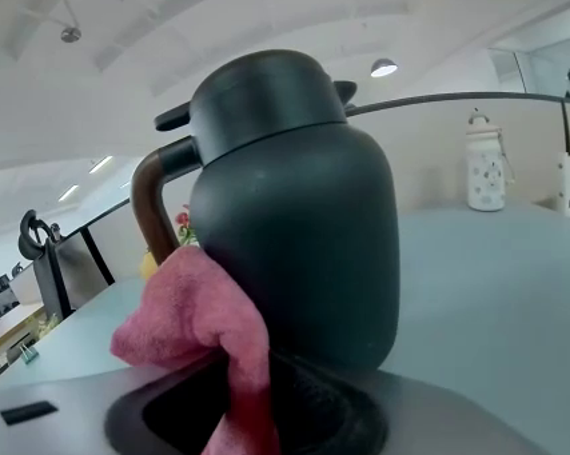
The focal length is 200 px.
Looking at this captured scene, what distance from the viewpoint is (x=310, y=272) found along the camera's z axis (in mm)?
90

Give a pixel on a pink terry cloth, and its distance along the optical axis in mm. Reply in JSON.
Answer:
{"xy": [204, 316], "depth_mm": 89}

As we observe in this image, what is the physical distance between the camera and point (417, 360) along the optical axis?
132 mm

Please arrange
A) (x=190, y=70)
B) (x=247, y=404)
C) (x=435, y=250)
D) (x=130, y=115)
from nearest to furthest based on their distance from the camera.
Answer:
(x=247, y=404)
(x=435, y=250)
(x=130, y=115)
(x=190, y=70)

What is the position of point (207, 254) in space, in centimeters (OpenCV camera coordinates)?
(-4.1, 1.4, 10.1)

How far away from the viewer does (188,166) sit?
12.6 cm

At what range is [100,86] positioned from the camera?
199.9cm

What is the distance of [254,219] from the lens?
0.277 ft

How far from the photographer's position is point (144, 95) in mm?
2930

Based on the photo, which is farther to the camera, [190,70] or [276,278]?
[190,70]

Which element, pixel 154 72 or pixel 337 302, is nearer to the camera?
pixel 337 302

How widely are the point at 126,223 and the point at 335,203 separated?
68.2 cm

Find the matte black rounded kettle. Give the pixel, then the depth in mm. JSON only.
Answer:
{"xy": [294, 216], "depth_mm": 85}

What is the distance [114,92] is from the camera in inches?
89.68

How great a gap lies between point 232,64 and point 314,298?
12.2 cm

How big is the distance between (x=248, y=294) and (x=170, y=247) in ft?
0.272

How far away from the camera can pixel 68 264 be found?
0.593 m

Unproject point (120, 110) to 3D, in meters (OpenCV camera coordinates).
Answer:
(-2.645, -2.074, 2.475)

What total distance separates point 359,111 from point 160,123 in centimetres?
43.6
